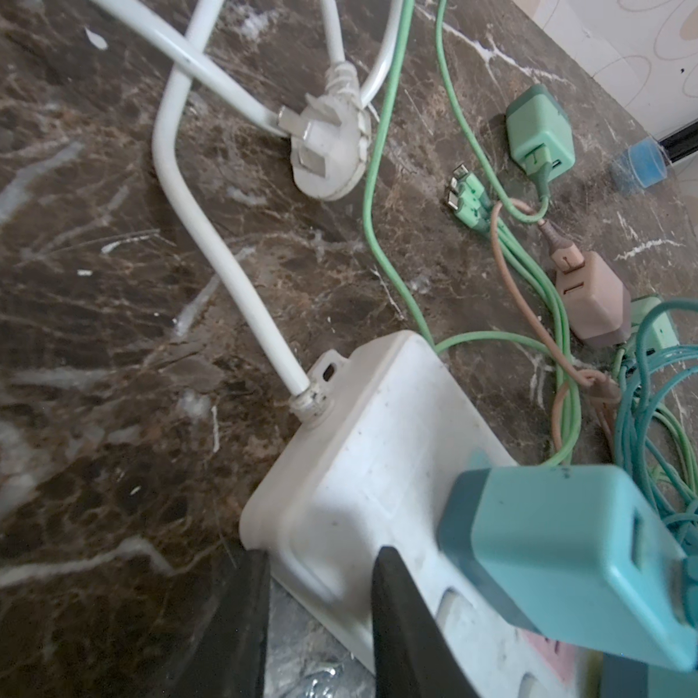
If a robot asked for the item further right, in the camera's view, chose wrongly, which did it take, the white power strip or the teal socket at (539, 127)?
The white power strip.
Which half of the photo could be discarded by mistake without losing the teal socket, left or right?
Left.
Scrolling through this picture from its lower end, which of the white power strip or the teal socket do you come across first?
The white power strip.
